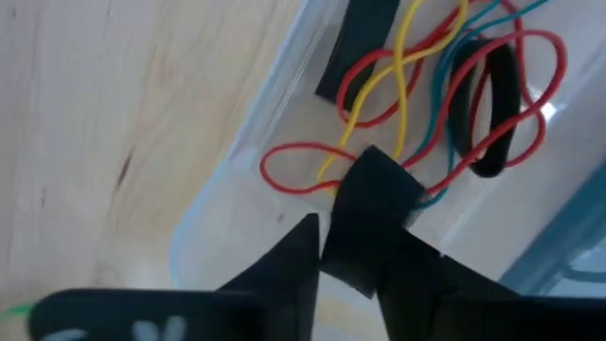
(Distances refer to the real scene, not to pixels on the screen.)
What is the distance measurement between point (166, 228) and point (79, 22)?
10.8 cm

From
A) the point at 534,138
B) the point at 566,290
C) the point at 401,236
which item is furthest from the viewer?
the point at 566,290

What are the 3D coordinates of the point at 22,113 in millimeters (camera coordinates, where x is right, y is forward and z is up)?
(-140, 150, 30)

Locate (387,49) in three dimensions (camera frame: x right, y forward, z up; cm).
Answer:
(3.5, 13.1, 5.3)

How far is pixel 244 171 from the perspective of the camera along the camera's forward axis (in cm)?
16.0

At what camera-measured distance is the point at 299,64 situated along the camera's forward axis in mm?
141

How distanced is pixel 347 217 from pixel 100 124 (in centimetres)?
13.8

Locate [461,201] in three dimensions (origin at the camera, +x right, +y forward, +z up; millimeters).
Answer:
(84, 165, -15)

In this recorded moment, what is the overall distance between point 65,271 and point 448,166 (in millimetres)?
229

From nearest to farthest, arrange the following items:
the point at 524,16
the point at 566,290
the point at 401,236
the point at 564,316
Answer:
the point at 564,316 < the point at 401,236 < the point at 524,16 < the point at 566,290

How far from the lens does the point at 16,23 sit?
135 millimetres

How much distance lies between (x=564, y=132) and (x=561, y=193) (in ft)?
0.12

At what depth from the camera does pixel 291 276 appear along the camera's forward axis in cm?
6.3

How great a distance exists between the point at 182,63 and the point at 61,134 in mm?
74

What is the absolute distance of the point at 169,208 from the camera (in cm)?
16.8

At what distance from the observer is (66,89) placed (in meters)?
0.14

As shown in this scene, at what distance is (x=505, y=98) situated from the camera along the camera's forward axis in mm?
124

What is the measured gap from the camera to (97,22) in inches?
5.31

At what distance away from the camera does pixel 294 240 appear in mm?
81

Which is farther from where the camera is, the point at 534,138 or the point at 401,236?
the point at 534,138

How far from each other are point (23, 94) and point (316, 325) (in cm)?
20.5

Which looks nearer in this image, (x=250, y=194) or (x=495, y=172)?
(x=495, y=172)
